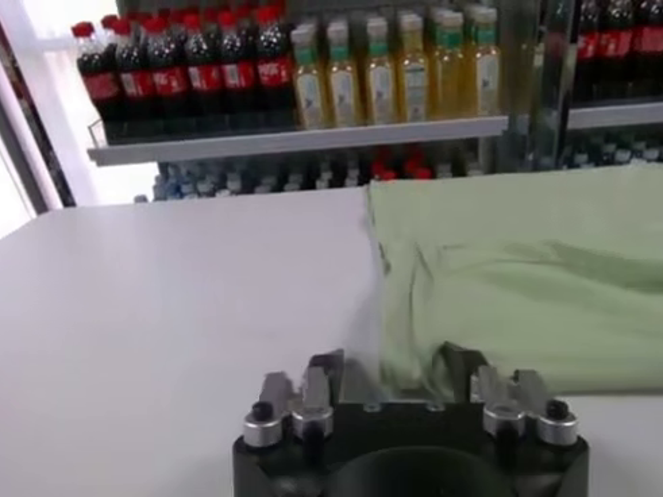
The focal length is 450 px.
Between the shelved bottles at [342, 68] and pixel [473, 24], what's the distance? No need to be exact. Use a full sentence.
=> The shelved bottles at [342, 68] and pixel [473, 24] are 27 cm apart.
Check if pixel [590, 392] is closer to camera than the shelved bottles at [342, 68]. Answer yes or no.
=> Yes.
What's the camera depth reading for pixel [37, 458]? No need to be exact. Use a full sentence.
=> Looking through the camera, pixel [37, 458] is about 21 cm away.
